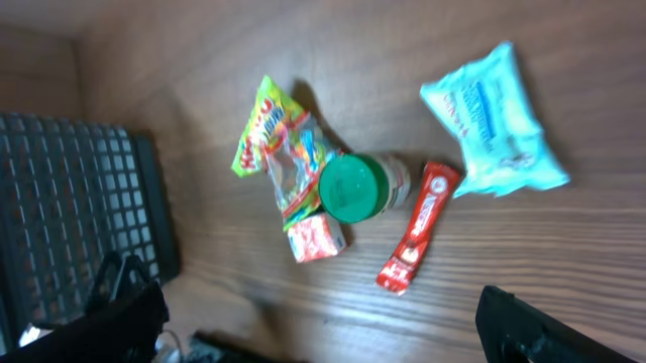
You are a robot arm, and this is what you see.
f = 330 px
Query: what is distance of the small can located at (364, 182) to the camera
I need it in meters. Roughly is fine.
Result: approximately 0.29 meters
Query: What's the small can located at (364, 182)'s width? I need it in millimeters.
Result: approximately 59 millimeters
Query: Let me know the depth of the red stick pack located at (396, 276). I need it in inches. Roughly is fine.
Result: approximately 14 inches
